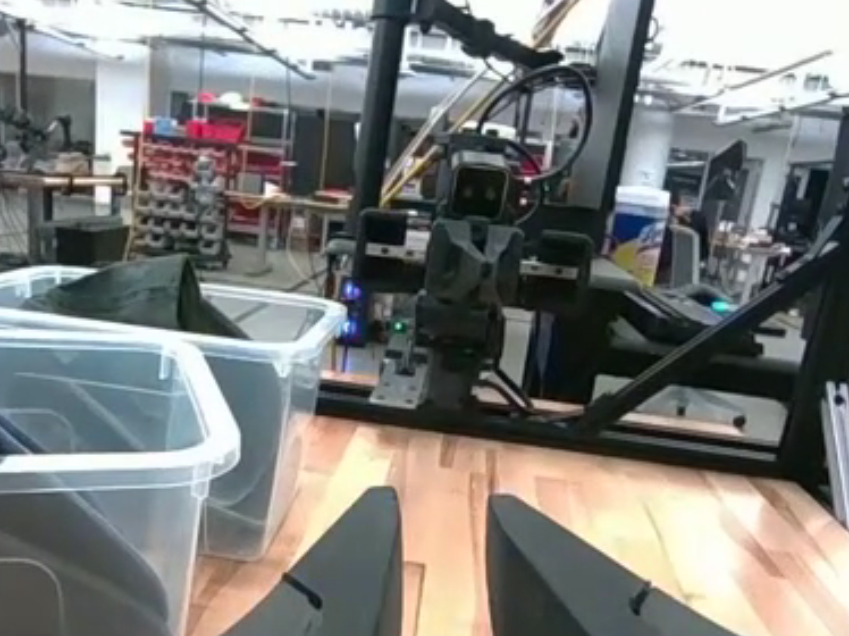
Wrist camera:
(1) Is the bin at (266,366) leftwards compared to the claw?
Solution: Yes.
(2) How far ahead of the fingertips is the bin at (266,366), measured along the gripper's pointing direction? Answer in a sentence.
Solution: Along where the gripper points, the separation between its tips and the bin at (266,366) is 13.4 in.
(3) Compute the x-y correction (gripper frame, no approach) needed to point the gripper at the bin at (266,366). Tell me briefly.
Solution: Move the gripper 3.4 in left and 3.3 in down.
